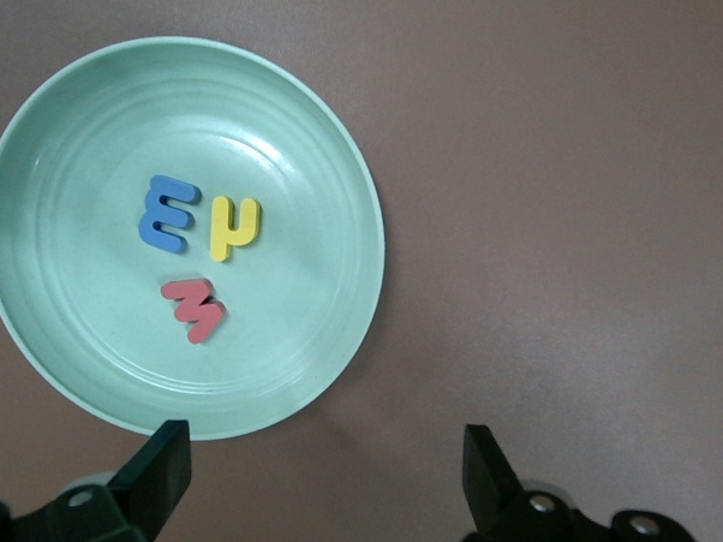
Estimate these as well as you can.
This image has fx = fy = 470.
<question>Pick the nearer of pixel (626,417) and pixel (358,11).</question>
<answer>It looks like pixel (358,11) is nearer.</answer>
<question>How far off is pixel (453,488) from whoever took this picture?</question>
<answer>It's roughly 281 mm from the lens.</answer>
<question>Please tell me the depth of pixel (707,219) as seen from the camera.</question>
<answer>That's 257 mm.</answer>
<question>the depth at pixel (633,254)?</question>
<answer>It's roughly 260 mm from the lens.</answer>
